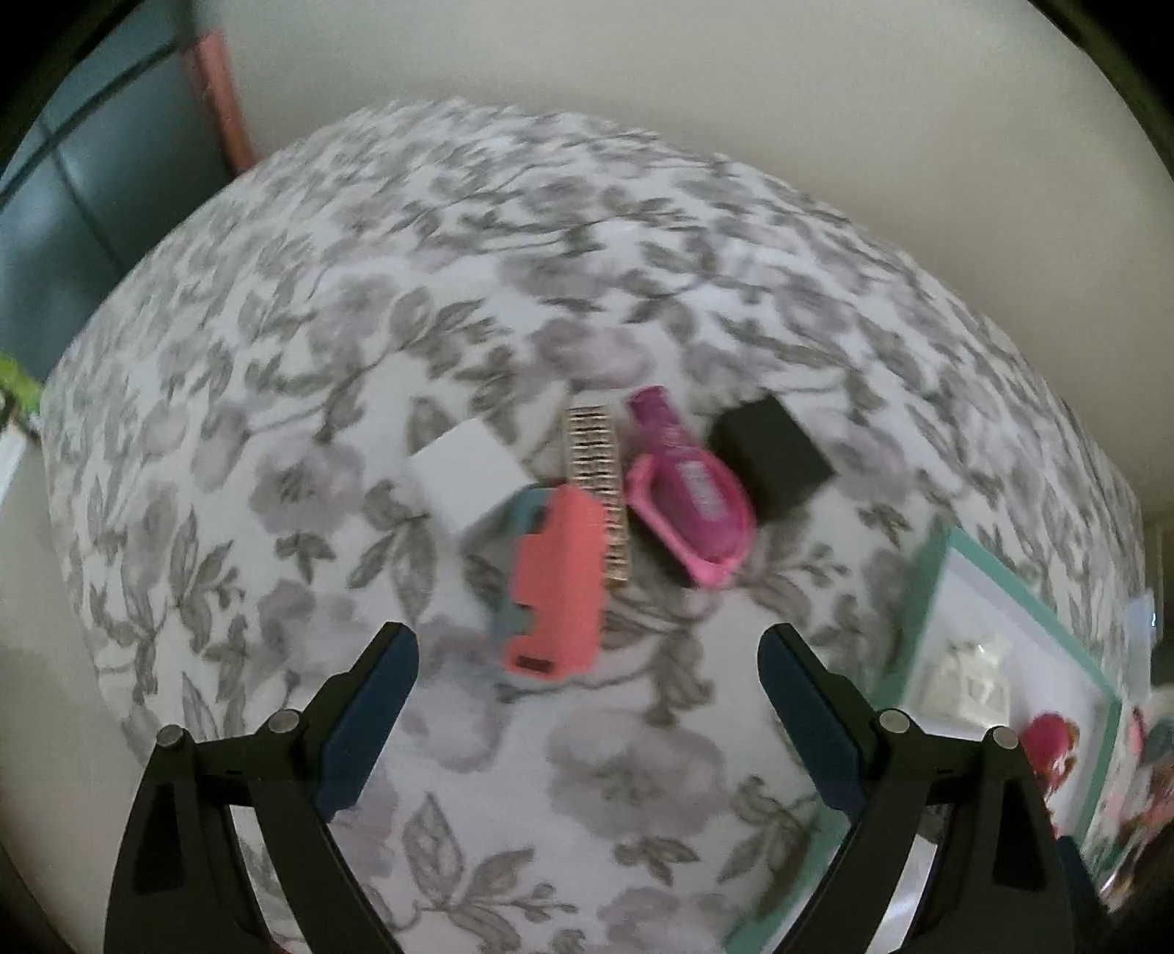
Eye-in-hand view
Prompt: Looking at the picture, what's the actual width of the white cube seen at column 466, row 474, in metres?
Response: That'd be about 0.041 metres.

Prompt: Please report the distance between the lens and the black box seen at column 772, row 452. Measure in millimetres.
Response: Depth: 184 millimetres.

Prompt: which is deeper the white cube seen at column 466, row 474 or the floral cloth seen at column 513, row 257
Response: I'd go with the floral cloth.

